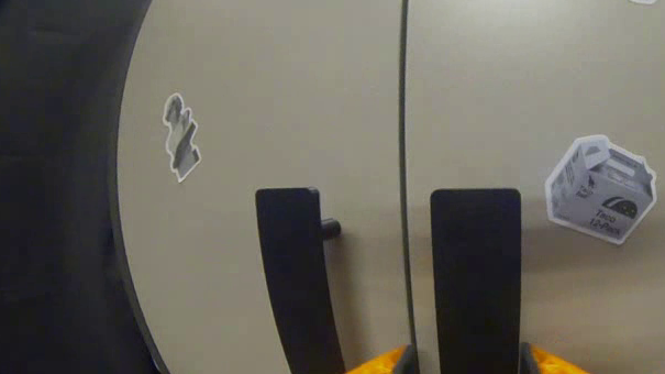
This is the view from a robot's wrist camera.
i need the depth for the spot at <538, 20>
[A] 191 mm
[B] 123 mm
[C] 80 mm
=> B
What's the depth of the spot at <438, 132> in this frame?
[A] 265 mm
[B] 149 mm
[C] 472 mm
[D] 841 mm
=> B
Which sits in front relative to the camera, the spot at <189, 163> or the spot at <633, 274>?
[A] the spot at <633, 274>
[B] the spot at <189, 163>
=> A
